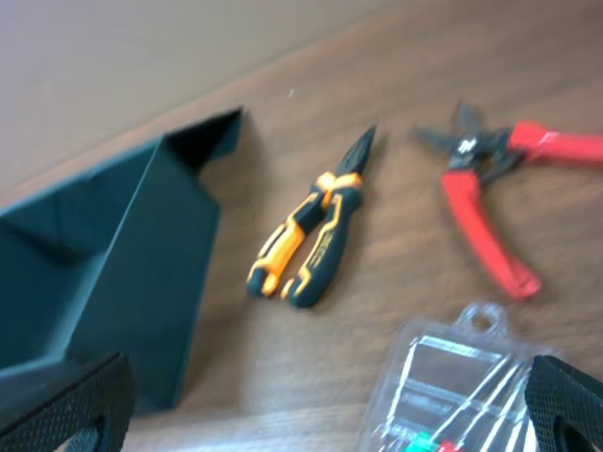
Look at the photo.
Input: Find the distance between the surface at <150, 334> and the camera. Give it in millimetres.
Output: ~250 mm
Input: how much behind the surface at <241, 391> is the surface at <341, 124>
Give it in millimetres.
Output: ~136 mm
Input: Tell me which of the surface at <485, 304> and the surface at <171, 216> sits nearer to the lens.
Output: the surface at <485, 304>
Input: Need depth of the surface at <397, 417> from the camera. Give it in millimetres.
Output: ~185 mm
